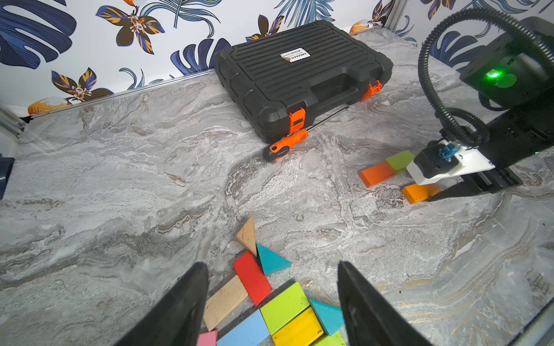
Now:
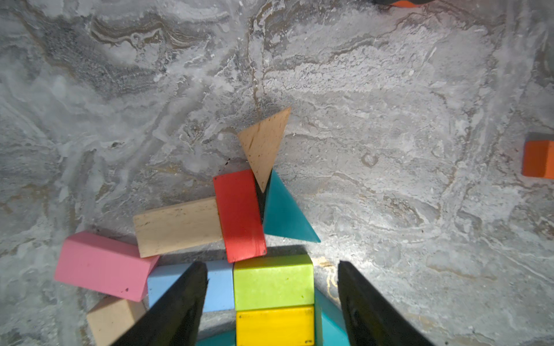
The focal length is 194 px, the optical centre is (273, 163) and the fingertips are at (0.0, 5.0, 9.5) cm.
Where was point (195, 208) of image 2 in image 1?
[228, 285]
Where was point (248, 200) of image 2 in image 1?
[253, 266]
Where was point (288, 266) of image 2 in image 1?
[286, 289]
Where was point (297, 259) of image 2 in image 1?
[291, 285]
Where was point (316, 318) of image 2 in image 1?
[315, 312]
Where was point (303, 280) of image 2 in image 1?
[297, 293]
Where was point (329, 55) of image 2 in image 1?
[261, 187]
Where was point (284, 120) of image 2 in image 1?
[252, 220]
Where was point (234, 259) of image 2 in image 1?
[258, 302]
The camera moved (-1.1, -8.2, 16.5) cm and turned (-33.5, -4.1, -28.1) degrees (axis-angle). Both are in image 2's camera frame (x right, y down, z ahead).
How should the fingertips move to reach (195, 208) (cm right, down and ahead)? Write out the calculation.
In image 1: (228, 285)
Lens distortion: small, but non-square pixels can throw off triangulation
Estimated depth ≈ 14.0 cm
Right of the camera ≈ -5.6 cm
Down from the camera ≈ 3.1 cm
From the fingertips = (right, down, depth) − fingertips = (-5.6, 3.1, 14.0) − (0.0, 5.0, 9.5) = (-5.6, -1.9, 4.5) cm
Would the fingertips close on that exact spot? no
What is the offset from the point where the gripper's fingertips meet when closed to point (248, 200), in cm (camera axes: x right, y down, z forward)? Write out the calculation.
In image 1: (253, 266)
Lens distortion: small, but non-square pixels can throw off triangulation
Estimated depth ≈ 14.2 cm
Right of the camera = (x − centre x) × depth / focal length = (248 − 273) × 14.2 / 194 = -1.8 cm
Down from the camera = (y − centre y) × depth / focal length = (200 − 163) × 14.2 / 194 = 2.7 cm
From the fingertips = (right, down, depth) − fingertips = (-1.8, 2.7, 14.2) − (0.0, 5.0, 9.5) = (-1.8, -2.3, 4.7) cm
Would the fingertips close on that exact spot? no
